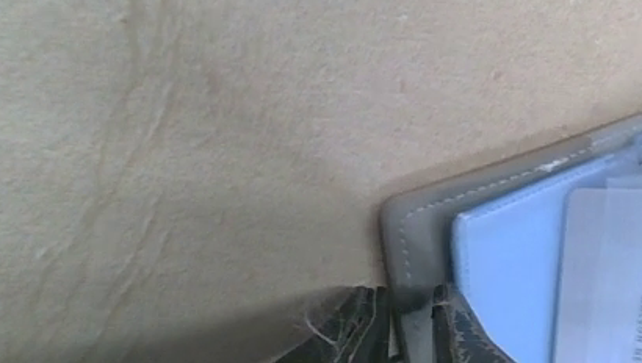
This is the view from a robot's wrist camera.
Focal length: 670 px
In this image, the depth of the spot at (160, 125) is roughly thirteen centimetres.
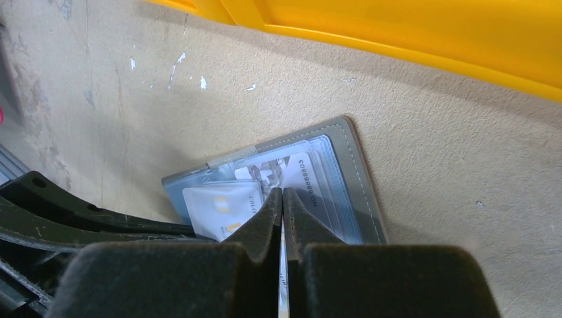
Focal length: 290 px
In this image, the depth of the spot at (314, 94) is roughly thirteen centimetres.
